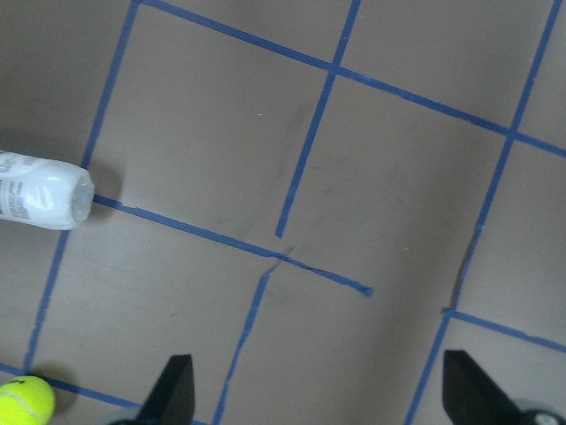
> need to line up on the tennis ball at <26, 397>, how much each way
Answer in cm. Answer in JSON. Positive means right and up.
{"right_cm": -30.4, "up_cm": -18.0}
> Forward distance along the gripper's axis, fingertips to the tennis ball at <26, 397> in cm? Answer in JSON.
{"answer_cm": 27.8}
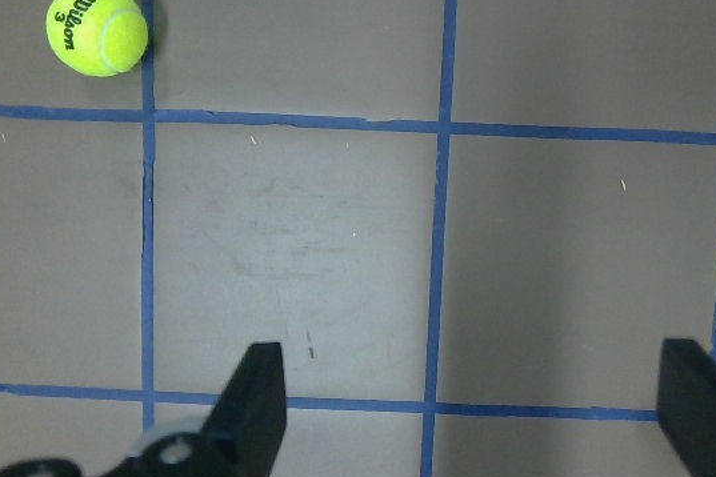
> need to line up on the tennis ball at <96, 25>, how much each way
Answer in cm. Answer in JSON. Positive means right and up.
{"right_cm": -25.1, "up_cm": 10.4}
> Forward distance along the gripper's axis, fingertips to the tennis ball at <96, 25> in cm? Answer in JSON.
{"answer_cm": 30.2}
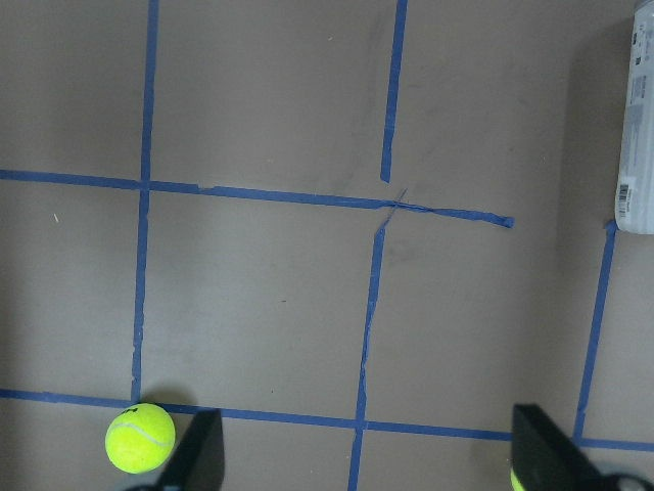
> need to line up on the tennis ball at <139, 440>, how much each way
Answer in cm. Answer in JSON. Positive means right and up.
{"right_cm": -19.7, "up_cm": -15.9}
> Forward distance along the gripper's axis, fingertips to the tennis ball at <139, 440> in cm? Answer in JSON.
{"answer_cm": 28.0}
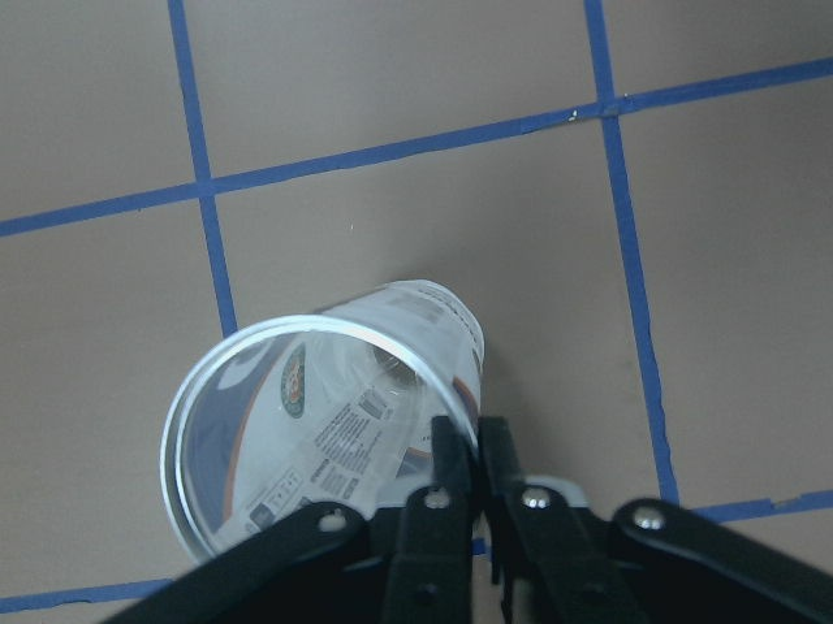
> Forward distance along the gripper's axis, fingertips to the tennis ball bucket at <307, 408> in cm? Answer in JSON.
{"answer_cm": 6.9}
